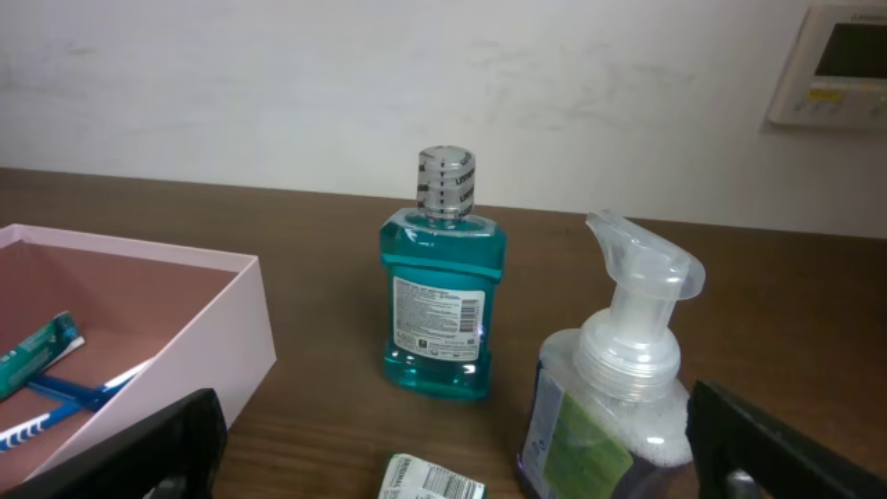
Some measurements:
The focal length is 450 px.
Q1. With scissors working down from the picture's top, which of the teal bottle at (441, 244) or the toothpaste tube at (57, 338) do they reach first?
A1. The teal bottle

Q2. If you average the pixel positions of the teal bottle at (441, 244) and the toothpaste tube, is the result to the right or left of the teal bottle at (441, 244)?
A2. Left

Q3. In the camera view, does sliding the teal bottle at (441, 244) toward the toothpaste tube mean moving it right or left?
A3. Left

